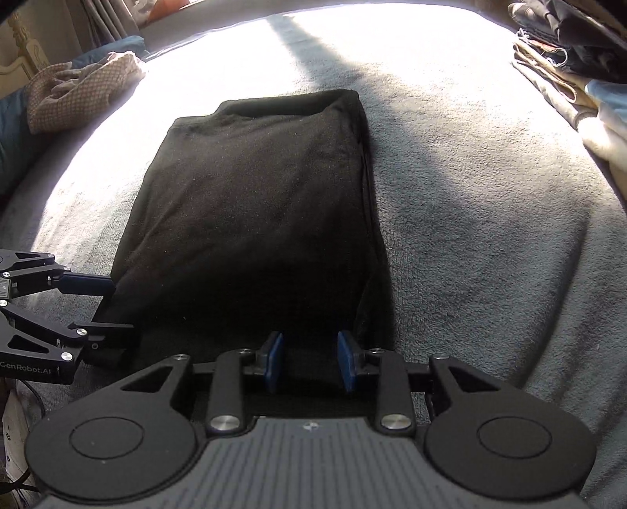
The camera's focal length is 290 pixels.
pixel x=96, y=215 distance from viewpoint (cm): 27.3
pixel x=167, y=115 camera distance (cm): 36.4
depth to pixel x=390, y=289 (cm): 17.3
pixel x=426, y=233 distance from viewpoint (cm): 18.7
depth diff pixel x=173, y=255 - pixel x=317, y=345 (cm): 4.5
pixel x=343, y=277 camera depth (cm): 17.1
